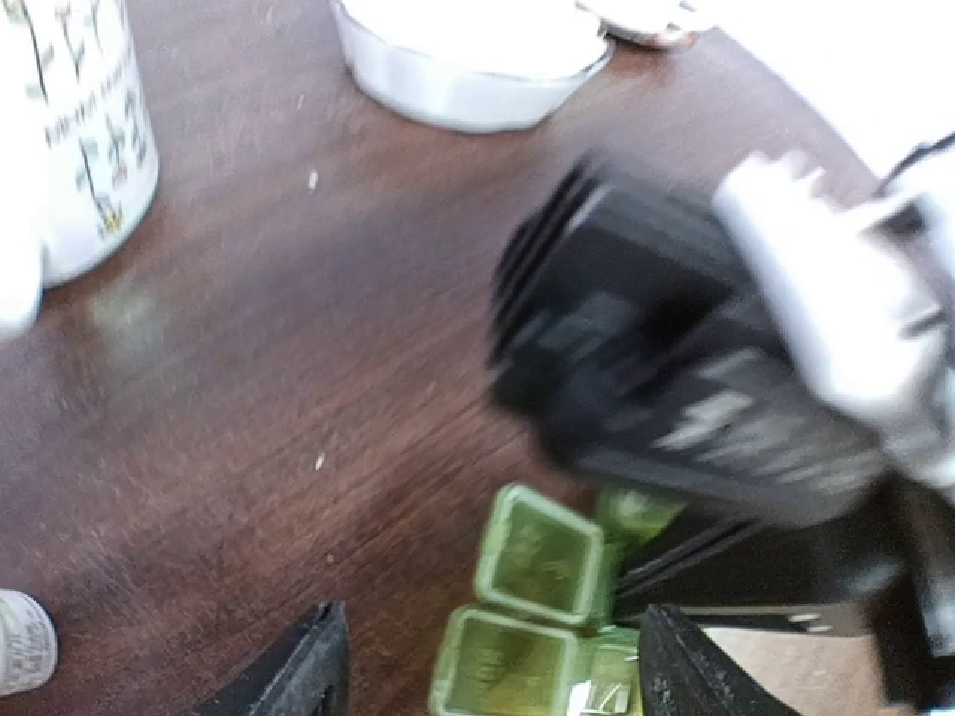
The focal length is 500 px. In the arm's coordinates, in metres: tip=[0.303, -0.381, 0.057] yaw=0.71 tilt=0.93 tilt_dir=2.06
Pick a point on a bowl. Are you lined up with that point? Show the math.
Bowl: pixel (429, 90)
Going straight down, the gripper lands at: (478, 631)
Offset right in the picture ~ -0.026 m
Offset up in the picture ~ 0.199 m
Picture right, in the arm's axes = (cos(yaw), sin(yaw)) = (cos(0.71), sin(0.71)) = (0.758, 0.652)
Picture up, in the arm's axes = (-sin(yaw), cos(yaw)) = (-0.652, 0.758)
Move = offset right * picture right + offset up * picture up = -0.026 * (0.758, 0.652) + 0.199 * (-0.652, 0.758) = (-0.149, 0.134) m
Goal = tip + move = (0.303, -0.381) + (-0.149, 0.134) = (0.154, -0.247) m
Length of the move = sqrt((-0.149)**2 + 0.134**2) = 0.200 m
Lined up (within 0.02 m)? 0.200 >= 0.02, so no
